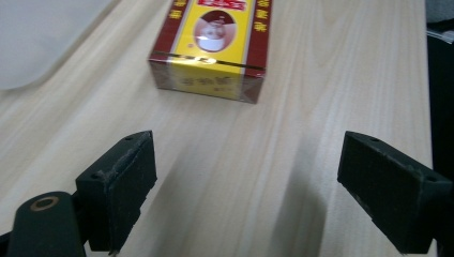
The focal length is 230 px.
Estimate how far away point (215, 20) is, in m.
0.125
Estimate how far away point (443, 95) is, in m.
0.247
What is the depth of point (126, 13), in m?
0.162
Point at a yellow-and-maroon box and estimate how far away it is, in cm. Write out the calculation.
Position in the image: (207, 59)
Opposite edges: (156, 40), (267, 52)
Apparent size = sqrt((267 - 156)^2 + (52 - 40)^2) = 112 px
True size: about 5.6 cm
Depth = focal length * true size / apparent size = 230 * 5.6 / 112 = 11.5 cm
